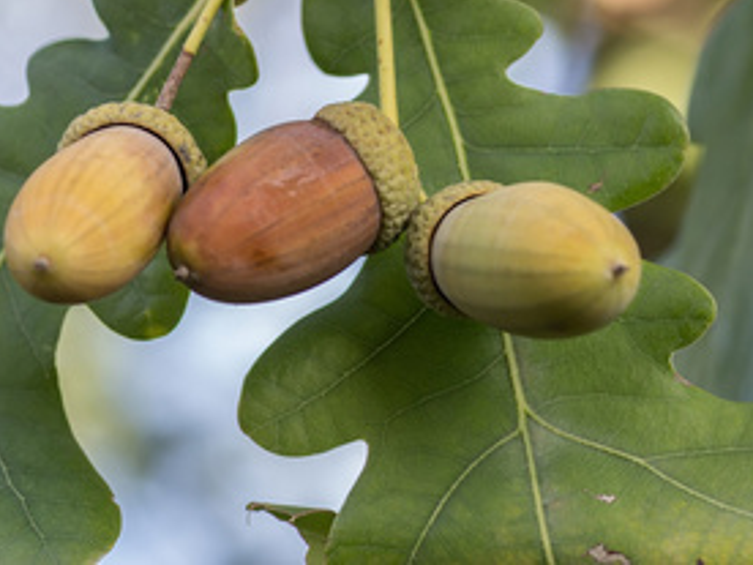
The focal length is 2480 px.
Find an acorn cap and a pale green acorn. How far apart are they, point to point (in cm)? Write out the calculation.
Acorn cap: pixel (145, 124), depth ~ 29.2 cm
Pale green acorn: pixel (522, 257), depth ~ 26.1 cm
Difference across the image ~ 4.5 cm
Depth difference = 29.2 - 26.1 = 3.1 cm
Total distance = sqrt(difference across the image**2 + depth difference**2) = sqrt(4.5**2 + 3.1**2) = 5.5 cm
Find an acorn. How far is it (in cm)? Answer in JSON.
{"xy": [296, 206], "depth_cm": 27.6}
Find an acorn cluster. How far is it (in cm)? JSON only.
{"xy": [309, 222], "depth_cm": 27.7}
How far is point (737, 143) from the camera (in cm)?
40.7
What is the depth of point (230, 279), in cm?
27.2
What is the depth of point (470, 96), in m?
0.33
